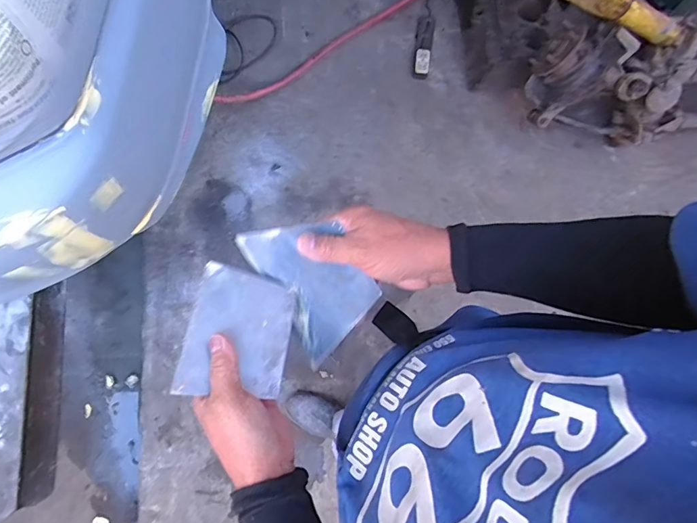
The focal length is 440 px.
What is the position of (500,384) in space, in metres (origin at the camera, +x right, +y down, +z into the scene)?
(0.086, 0.071, 0.262)

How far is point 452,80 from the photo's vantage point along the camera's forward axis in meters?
1.52

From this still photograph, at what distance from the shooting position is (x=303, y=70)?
1.50 m

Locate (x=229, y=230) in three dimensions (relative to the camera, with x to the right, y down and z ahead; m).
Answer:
(-0.402, -0.103, 1.434)

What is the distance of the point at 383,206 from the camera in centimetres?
145.8

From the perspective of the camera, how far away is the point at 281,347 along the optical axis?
1.266 ft

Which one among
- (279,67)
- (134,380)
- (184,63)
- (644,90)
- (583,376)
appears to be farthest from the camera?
(279,67)

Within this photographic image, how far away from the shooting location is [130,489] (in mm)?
1281

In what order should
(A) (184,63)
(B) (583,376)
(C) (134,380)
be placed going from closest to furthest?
(B) (583,376), (A) (184,63), (C) (134,380)

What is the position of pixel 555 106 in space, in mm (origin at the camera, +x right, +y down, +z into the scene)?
(567, -429, 1287)

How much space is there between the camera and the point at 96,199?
0.43m

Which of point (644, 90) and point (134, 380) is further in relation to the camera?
point (134, 380)

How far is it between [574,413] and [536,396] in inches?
0.83

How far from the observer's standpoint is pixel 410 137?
4.845 ft

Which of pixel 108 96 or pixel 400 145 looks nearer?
pixel 108 96

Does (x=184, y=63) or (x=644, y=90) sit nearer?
(x=184, y=63)

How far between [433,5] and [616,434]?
168.8 centimetres

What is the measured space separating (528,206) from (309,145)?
2.436 ft

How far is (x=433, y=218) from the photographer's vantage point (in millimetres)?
1480

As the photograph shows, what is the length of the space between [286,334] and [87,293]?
50.41 inches

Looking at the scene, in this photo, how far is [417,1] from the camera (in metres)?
1.57

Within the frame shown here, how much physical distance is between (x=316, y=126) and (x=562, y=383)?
4.443 ft

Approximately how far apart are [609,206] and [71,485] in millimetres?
1921
